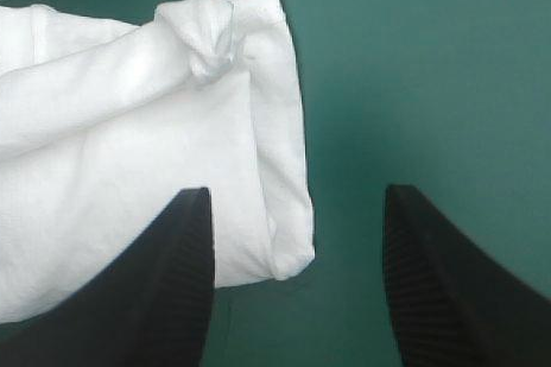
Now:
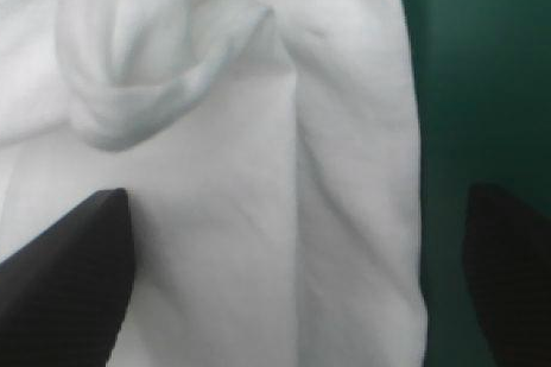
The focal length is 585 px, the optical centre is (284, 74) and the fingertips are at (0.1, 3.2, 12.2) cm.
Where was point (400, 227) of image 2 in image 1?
[296, 159]
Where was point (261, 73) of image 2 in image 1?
[235, 70]
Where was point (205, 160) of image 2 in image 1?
[212, 114]
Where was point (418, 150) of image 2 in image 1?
[302, 117]
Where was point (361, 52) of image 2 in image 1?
[273, 65]
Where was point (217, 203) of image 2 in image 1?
[219, 136]
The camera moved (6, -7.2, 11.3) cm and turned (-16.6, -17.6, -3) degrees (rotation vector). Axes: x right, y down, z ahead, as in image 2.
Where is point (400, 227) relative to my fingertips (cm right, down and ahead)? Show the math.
Same point in image 1: (296, 159)
Lens distortion: small
Corrected for the turn = (296, 159) rotated by (16.6, 17.6, 3) degrees = (484, -8)
Shift in y = -8 - 227 = -235 px
Pixels from centre = -8 - 74 = -82 px
Depth = (focal length * move down - pixels from centre * move ahead) / shift = (585 * (-7.2) - (-82) * 11.3) / (-235) = (-4212 - (-926.6)) / (-235) = -3285.4 / (-235) = 14.0 cm
Right of the camera = (x - centre x) * depth / focal length = (400 - 284) * 14.0 / 585 = 2.8 cm
Down from the camera = (y - centre y) * depth / focal length = (227 - 74) * 14.0 / 585 = 3.7 cm
Offset = (right, down, depth) - fingertips = (2.8, 3.7, 14.0) - (0.1, 3.2, 12.2) = (2.7, 0.5, 1.8) cm
Is that point where the fingertips would close? no
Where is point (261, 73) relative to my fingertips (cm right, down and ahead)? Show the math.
Same point in image 1: (235, 70)
Lens distortion: small
Corrected for the turn = (235, 70) rotated by (16.6, 17.6, 3) degrees = (425, -106)
Shift in y = -106 - 73 = -179 px
Pixels from centre = -106 - 74 = -180 px
Depth = (focal length * move down - pixels from centre * move ahead) / shift = (585 * (-7.2) - (-180) * 11.3) / (-179) = (-4212 - (-2034)) / (-179) = -2178 / (-179) = 12.2 cm
Right of the camera = (x - centre x) * depth / focal length = (261 - 284) * 12.2 / 585 = -0.5 cm
Down from the camera = (y - centre y) * depth / focal length = (73 - 74) * 12.2 / 585 = 0.0 cm
Offset = (right, down, depth) - fingertips = (-0.5, 0.0, 12.2) - (0.1, 3.2, 12.2) = (-0.6, -3.2, 0.0) cm
Is that point where the fingertips would close? no
